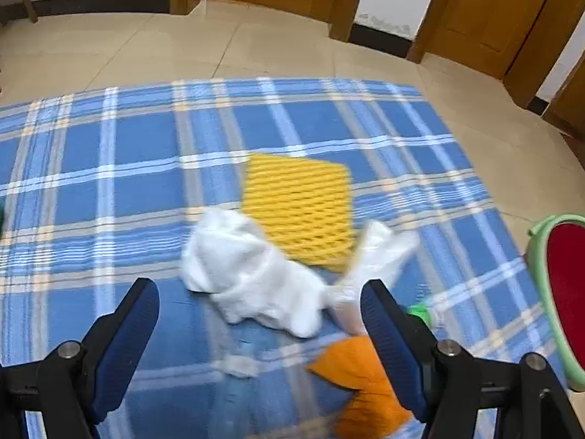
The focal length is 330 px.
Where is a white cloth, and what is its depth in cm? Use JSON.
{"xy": [230, 261], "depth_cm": 15.4}
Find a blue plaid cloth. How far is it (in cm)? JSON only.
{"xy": [103, 182], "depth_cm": 22.3}
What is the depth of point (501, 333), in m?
0.184
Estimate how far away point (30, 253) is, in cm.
18.2
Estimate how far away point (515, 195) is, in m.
1.088
